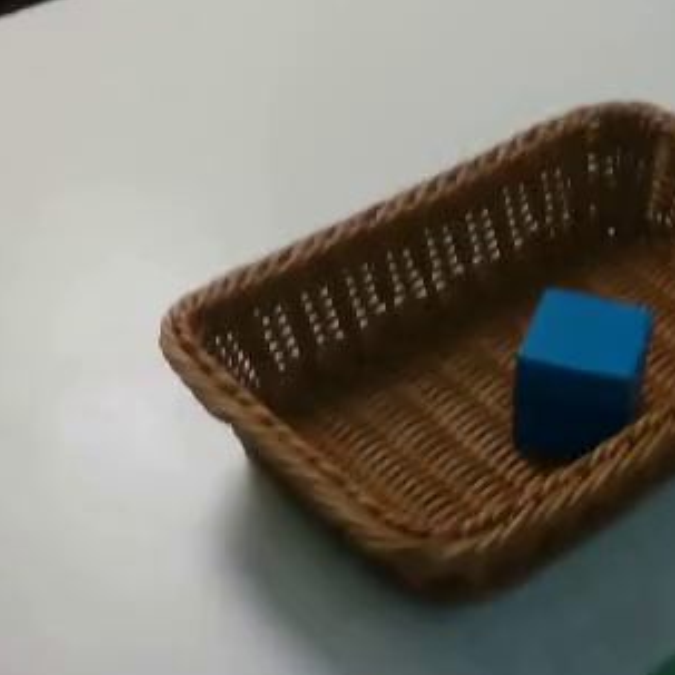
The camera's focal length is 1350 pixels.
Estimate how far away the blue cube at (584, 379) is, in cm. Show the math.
Real size ≈ 5.1 cm
Endpoints: (518, 369), (641, 388)
Apparent size = √((641 − 518)² + (388 − 369)²) = 124 px
Distance = focal length × real size / apparent size = 1350 × 5.1 / 124 = 55.5 cm
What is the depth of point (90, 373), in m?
0.641
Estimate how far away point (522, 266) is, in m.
0.686
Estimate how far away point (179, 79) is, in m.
0.821
